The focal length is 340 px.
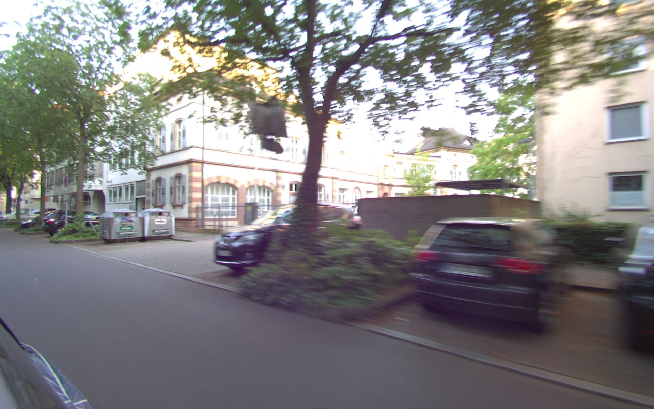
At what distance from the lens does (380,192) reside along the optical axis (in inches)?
1493

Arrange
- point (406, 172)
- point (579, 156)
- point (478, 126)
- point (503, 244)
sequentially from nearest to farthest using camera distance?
1. point (503, 244)
2. point (478, 126)
3. point (579, 156)
4. point (406, 172)

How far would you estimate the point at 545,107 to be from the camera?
689 centimetres

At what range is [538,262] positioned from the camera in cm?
395

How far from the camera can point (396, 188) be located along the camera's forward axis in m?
40.4

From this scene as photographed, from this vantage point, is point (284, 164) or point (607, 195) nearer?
point (607, 195)

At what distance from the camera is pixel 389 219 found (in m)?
11.9

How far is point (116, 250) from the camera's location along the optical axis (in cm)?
1413

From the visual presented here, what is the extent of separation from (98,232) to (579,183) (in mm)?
23656

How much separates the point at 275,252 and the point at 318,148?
95.6 inches

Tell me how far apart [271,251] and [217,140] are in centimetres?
1693

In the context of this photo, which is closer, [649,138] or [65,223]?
[649,138]

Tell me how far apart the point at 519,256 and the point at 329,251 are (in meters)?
3.40

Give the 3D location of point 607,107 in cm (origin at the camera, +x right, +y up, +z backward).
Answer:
(1227, 399, -1463)

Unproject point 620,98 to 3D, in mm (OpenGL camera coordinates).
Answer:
(5519, 1886, -6289)

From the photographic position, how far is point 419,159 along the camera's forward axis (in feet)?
126

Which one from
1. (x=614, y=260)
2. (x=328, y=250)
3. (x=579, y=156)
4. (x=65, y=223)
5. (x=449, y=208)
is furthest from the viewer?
(x=65, y=223)

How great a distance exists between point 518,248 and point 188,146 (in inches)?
828

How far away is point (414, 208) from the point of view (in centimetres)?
1136

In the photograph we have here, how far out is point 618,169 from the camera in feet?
46.7

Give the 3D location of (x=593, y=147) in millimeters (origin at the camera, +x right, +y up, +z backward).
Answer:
(11814, 2383, -14781)

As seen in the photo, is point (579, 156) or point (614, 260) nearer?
point (614, 260)

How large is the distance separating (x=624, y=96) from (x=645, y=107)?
10.9 m
